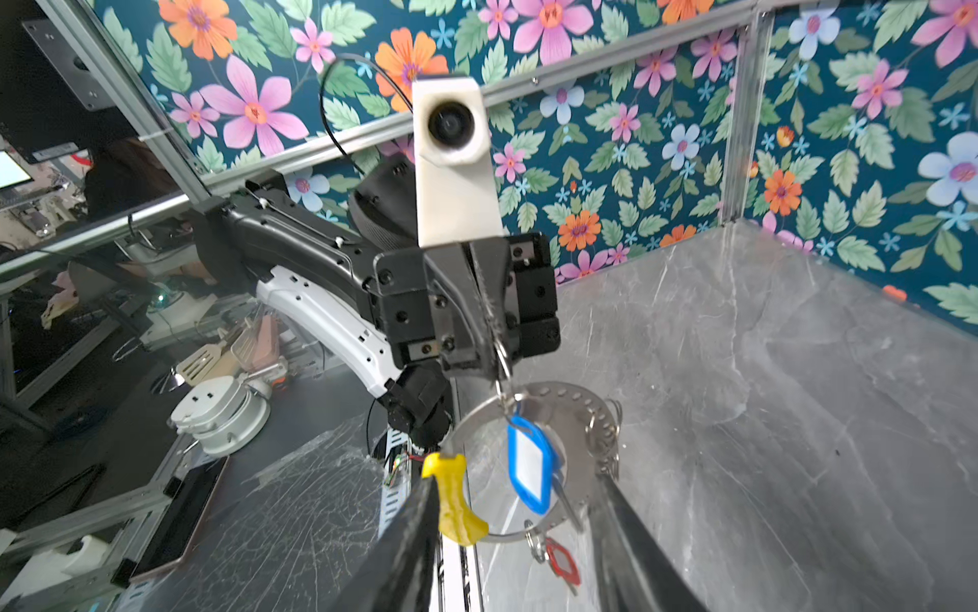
### To line up with the yellow sleeve at (455, 498), does the gripper go right or left?
left

### is the red tag at (562, 561) right of your jaws? (Y/N)
Y

### If someone dragged the red tag at (562, 561) to the yellow sleeve at (455, 498), would that drag bring the object closer to the camera or farther from it?
farther

